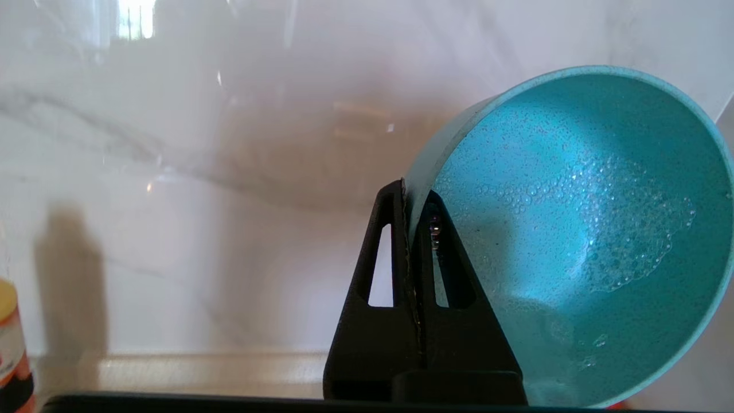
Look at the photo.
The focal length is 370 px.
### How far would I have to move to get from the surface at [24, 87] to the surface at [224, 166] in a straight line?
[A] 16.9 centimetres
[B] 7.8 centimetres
[A] 16.9 centimetres

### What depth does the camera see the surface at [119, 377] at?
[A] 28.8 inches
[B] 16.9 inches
[B] 16.9 inches

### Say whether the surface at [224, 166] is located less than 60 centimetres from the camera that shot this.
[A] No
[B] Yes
[B] Yes

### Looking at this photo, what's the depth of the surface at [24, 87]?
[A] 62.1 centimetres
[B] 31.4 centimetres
[B] 31.4 centimetres

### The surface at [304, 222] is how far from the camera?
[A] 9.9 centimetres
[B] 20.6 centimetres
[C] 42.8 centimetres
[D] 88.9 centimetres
[C] 42.8 centimetres

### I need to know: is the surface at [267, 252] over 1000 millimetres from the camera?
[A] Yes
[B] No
[B] No

